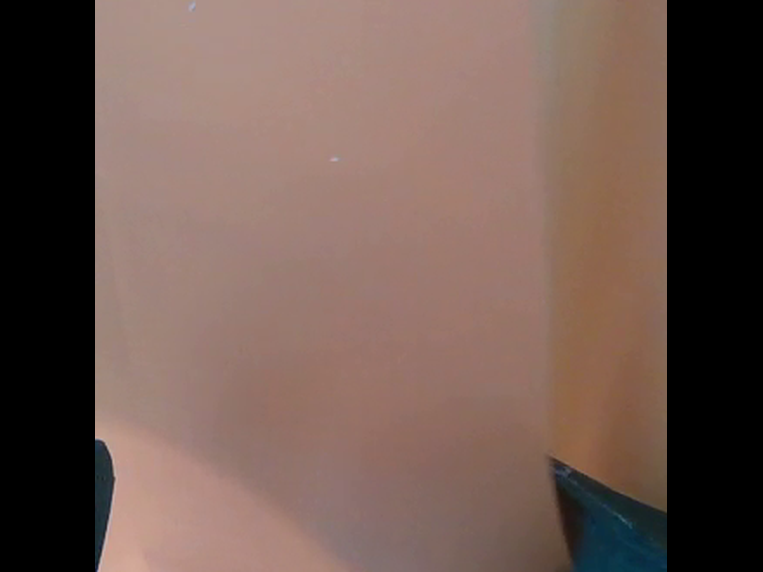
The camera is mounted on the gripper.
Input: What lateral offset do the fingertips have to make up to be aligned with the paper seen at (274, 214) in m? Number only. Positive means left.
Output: 0.011
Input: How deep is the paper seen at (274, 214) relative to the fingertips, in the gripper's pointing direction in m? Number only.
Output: 0.099
